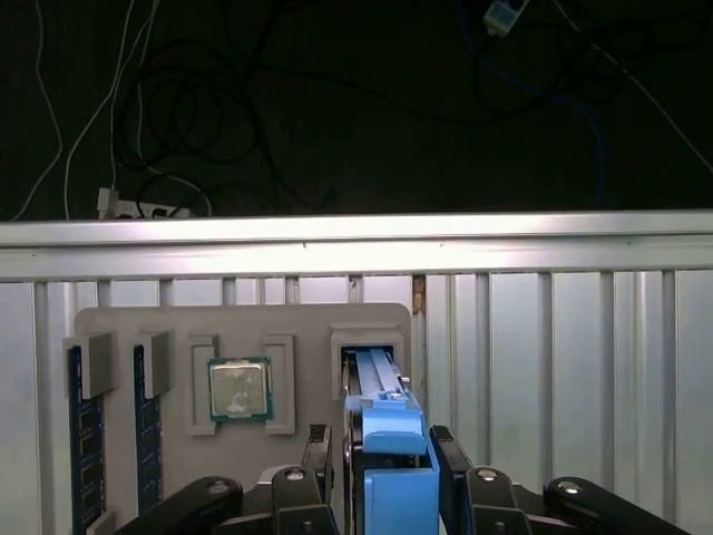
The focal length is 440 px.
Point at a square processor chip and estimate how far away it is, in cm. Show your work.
Position in the image: (238, 388)
Endpoints: (208, 391), (270, 388)
Apparent span = √((270 - 208)² + (391 - 388)²) = 62 px
Real span ≈ 3.6 cm
Distance from the camera = focal length · real span / apparent span = 440 · 3.6 / 62 = 25.5 cm
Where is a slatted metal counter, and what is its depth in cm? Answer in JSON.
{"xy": [557, 369], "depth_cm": 27.8}
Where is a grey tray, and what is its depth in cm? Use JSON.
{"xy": [290, 322], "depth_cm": 26.7}
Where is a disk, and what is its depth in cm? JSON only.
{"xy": [400, 495], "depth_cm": 11.4}
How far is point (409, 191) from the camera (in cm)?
109.6
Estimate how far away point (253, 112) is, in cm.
109.1
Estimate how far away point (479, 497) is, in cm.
9.7
